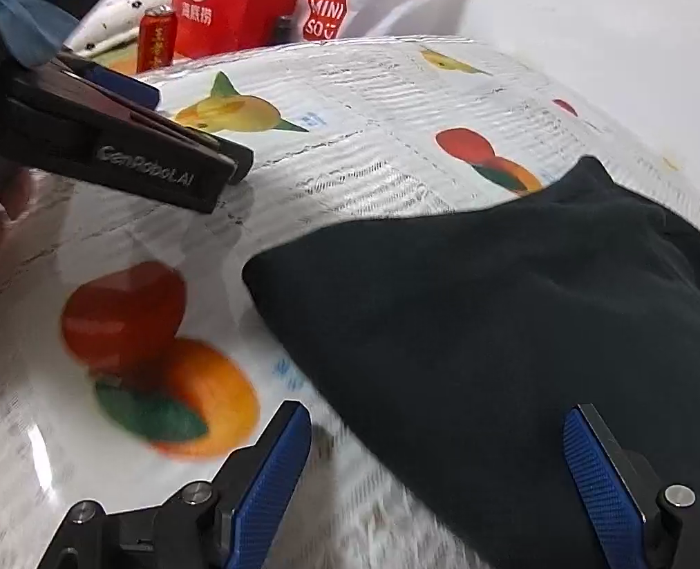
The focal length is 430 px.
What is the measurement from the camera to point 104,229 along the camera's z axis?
157 mm

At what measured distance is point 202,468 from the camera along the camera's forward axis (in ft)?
0.36

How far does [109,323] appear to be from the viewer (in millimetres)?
132

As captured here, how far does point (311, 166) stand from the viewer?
216mm

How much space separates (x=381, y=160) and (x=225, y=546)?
210 millimetres

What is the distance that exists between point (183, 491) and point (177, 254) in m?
0.10

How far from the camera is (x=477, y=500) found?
0.11 meters

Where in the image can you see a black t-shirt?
[566, 326]

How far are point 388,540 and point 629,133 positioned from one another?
0.56m

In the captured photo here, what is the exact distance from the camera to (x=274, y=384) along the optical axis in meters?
0.14

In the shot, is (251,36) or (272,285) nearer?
(272,285)

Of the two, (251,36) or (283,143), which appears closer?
(283,143)

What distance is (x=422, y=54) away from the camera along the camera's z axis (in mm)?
380

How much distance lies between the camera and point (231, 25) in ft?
1.86

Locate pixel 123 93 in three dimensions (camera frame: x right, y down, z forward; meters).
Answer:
(-0.122, -0.097, 0.183)

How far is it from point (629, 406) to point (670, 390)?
2.8 centimetres

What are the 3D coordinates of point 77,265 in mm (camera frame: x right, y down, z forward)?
(-108, -8, 143)
